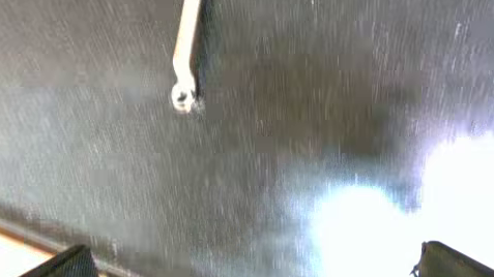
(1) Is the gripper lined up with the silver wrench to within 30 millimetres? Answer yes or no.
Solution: No.
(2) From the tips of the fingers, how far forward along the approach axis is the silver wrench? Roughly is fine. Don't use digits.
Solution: One hundred eighty-two millimetres.
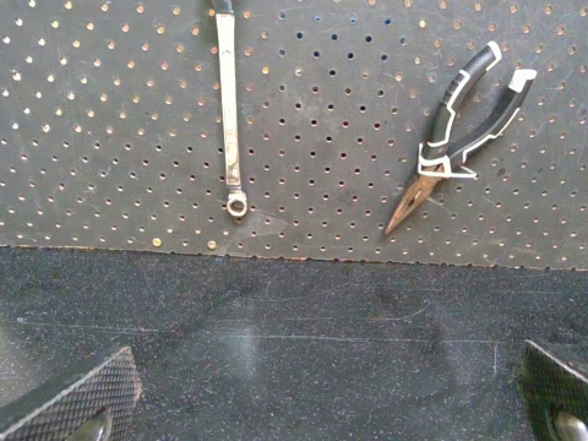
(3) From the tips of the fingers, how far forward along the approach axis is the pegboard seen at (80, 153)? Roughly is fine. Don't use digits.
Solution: Two hundred forty-six millimetres.
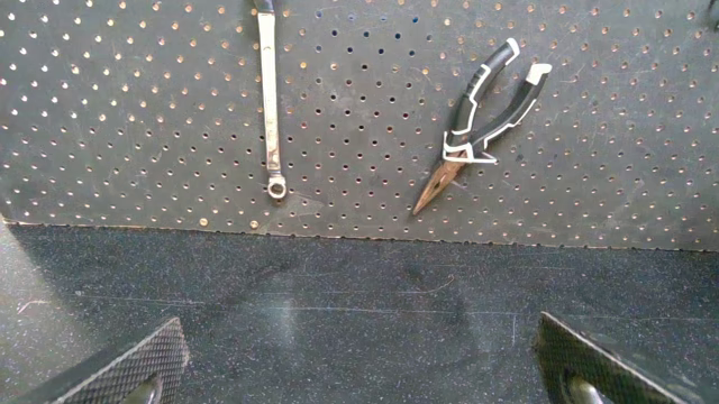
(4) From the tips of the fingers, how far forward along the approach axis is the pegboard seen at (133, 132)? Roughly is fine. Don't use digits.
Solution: Two hundred forty-six millimetres.
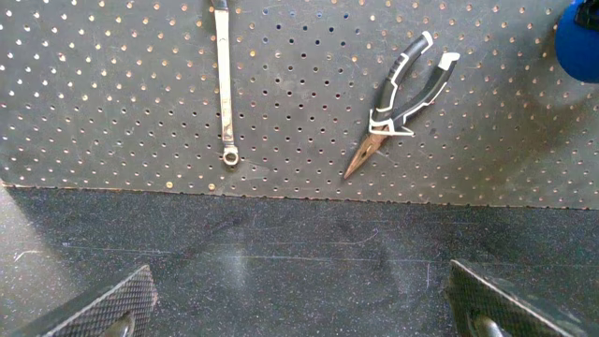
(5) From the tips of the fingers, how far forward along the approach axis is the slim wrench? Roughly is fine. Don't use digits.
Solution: Two hundred forty-one millimetres.
